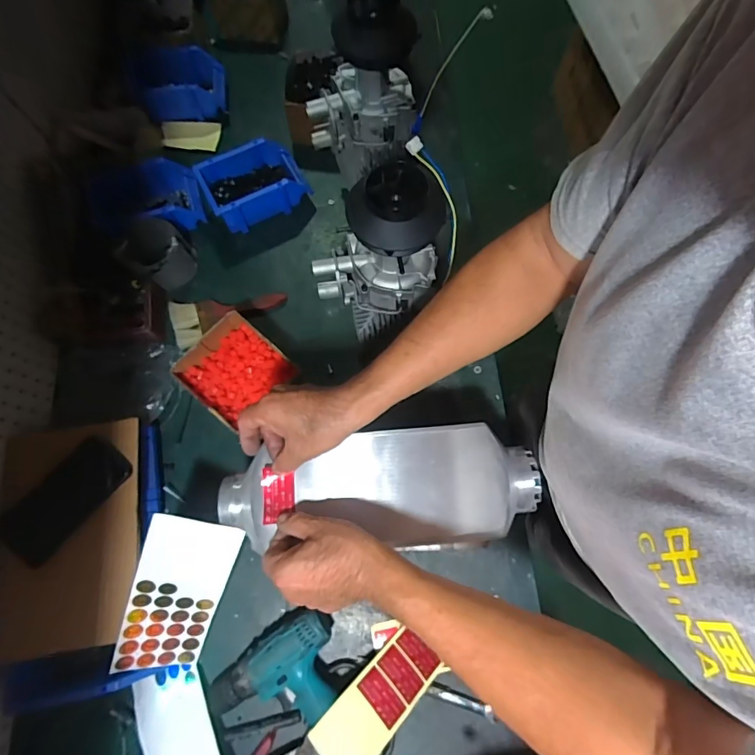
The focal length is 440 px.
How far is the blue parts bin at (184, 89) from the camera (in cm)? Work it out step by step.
Endpoints: (132, 84), (226, 84)
True span ≈ 18.6 cm
Apparent span = 226 − 132 = 94 px
Distance from the camera = focal length × true span / apparent span = 440 × 18.6 / 94 = 87.1 cm
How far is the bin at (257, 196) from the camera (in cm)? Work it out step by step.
Endpoints: (207, 204), (296, 164)
True span ≈ 18.2 cm
Apparent span = √((296 − 207)² + (204 − 164)²) = 98 px
Distance from the camera = focal length × true span / apparent span = 440 × 18.2 / 98 = 81.7 cm
